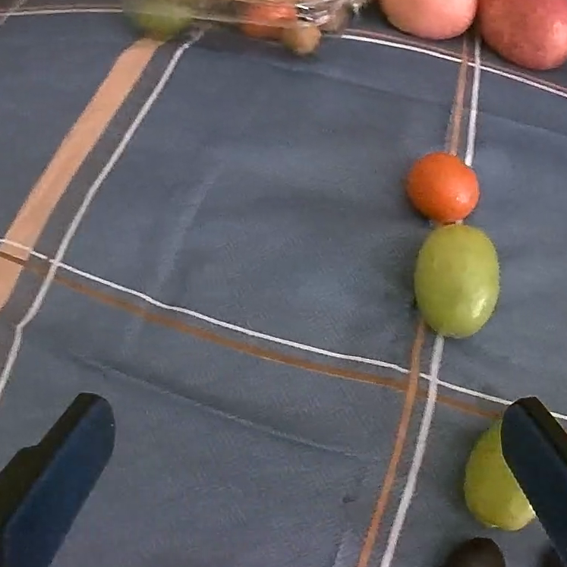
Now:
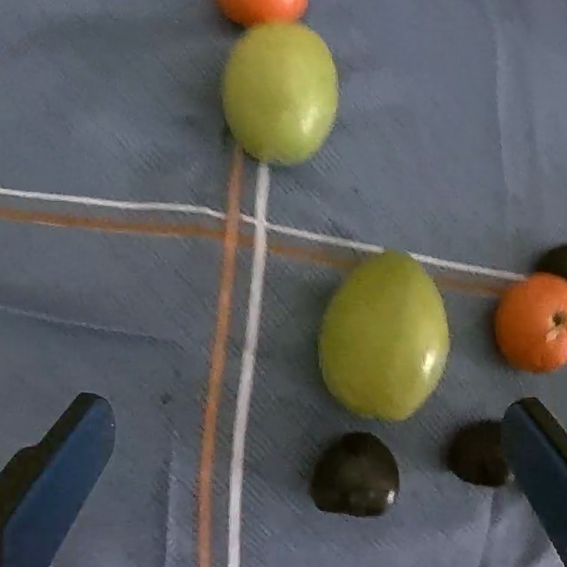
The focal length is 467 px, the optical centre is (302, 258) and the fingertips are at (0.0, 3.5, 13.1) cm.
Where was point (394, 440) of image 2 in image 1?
[506, 546]
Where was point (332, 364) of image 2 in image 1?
[472, 486]
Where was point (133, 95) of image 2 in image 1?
[341, 266]
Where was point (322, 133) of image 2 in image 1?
[485, 318]
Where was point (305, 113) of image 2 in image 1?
[475, 304]
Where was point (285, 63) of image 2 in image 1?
[464, 264]
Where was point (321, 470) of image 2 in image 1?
[449, 561]
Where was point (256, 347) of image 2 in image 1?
[419, 469]
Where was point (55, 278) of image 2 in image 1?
[273, 400]
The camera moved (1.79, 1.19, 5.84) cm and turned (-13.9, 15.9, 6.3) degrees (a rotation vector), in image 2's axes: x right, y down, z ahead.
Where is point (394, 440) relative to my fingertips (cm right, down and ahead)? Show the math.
Match in image 1: (506, 546)
Lens distortion: too large to triangulate
Estimated depth ≈ 15.1 cm
Right of the camera ≈ 3.2 cm
Down from the camera ≈ 6.3 cm
Offset = (right, down, depth) - fingertips = (3.2, 6.3, 15.1) - (0.0, 3.5, 13.1) = (3.2, 2.8, 2.0) cm
Between the fingers? no
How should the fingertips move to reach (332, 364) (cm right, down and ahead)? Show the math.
Match in image 1: (472, 486)
Lens distortion: too large to triangulate
Estimated depth ≈ 13.3 cm
Right of the camera = (x - centre x) · depth / focal length = (332 - 302) · 13.3 / 467 = 0.9 cm
Down from the camera = (y - centre y) · depth / focal length = (364 - 258) · 13.3 / 467 = 3.0 cm
Offset = (right, down, depth) - fingertips = (0.9, 3.0, 13.3) - (0.0, 3.5, 13.1) = (0.9, -0.5, 0.2) cm
Between the fingers? yes
